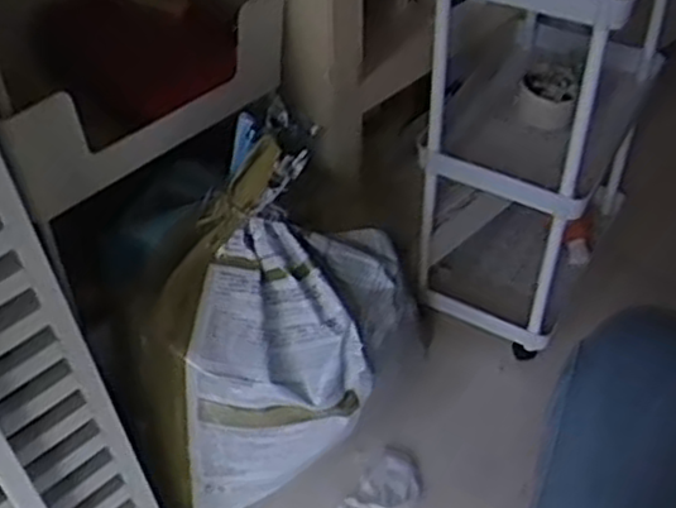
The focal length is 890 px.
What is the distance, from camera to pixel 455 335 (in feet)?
4.06

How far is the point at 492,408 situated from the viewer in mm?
1252

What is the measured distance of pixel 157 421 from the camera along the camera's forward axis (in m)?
1.00

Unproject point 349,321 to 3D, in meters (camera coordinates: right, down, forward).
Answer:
(0.011, 0.068, 0.896)

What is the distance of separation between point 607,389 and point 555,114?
598mm

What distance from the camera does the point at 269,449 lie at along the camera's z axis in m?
0.97

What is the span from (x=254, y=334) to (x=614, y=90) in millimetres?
586

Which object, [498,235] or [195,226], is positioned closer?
[195,226]

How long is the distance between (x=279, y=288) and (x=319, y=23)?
332 mm

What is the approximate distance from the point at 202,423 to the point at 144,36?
18.32 inches

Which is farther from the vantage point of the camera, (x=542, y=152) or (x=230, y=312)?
(x=542, y=152)

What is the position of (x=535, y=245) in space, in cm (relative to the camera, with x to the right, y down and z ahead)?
(28.0, -1.2, 126.7)

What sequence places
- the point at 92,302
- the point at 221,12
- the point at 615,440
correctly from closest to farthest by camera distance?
the point at 615,440
the point at 92,302
the point at 221,12

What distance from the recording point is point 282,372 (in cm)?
92.5

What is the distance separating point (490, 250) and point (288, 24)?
0.44 m

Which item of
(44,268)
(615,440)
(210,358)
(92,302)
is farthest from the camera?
(92,302)

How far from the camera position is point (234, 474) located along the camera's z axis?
0.99 meters

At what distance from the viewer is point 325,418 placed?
3.096 ft

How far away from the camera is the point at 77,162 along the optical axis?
0.88 metres

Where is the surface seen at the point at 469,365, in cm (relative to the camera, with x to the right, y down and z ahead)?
(18.4, 15.7, 124.5)

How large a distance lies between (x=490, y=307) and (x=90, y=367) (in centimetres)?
58.3

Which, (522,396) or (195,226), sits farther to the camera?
(522,396)

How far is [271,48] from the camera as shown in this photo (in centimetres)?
100.5
